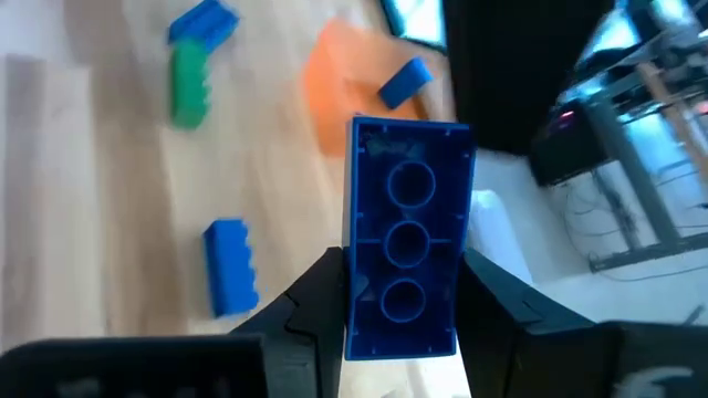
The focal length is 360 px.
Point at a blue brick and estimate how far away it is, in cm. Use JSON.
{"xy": [409, 79], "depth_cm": 42.1}
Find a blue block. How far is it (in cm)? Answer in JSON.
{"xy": [409, 155], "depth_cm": 9.2}
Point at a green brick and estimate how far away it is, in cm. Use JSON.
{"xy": [188, 64], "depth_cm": 27.6}
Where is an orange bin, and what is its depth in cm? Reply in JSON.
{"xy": [357, 56], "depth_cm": 40.8}
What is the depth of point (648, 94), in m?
2.79
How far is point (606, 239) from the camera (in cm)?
291.5
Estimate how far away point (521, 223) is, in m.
2.33
